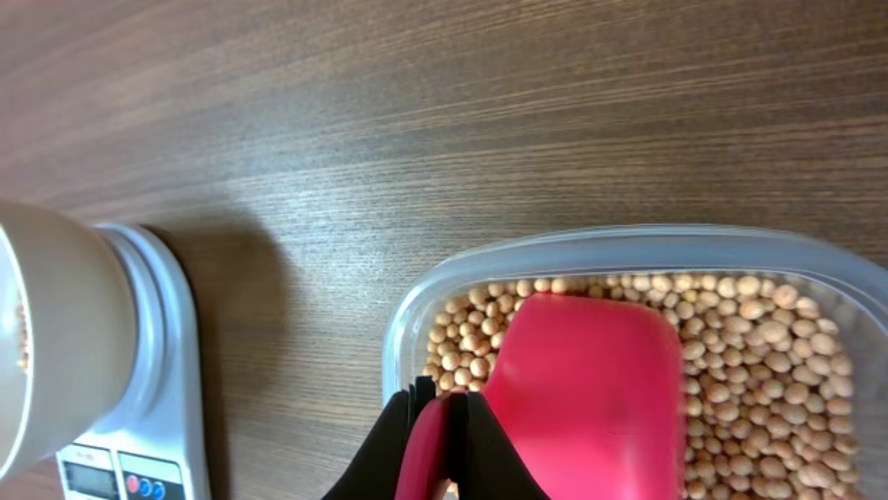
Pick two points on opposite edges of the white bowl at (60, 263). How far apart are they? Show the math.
Physical size ~ 12.5 cm
Edges: (68, 220), (68, 443)
Size in the image = 443 - 220 = 223 px
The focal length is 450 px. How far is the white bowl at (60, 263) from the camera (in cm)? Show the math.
Depth = focal length * physical size / size in the image = 450 * 12.5 / 223 = 25.2 cm
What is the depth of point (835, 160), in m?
0.17
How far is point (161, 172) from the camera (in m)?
0.33
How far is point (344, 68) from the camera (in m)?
0.26
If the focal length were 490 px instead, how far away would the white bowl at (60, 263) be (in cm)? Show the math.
Depth = focal length * physical size / size in the image = 490 * 12.5 / 223 = 27.5 cm
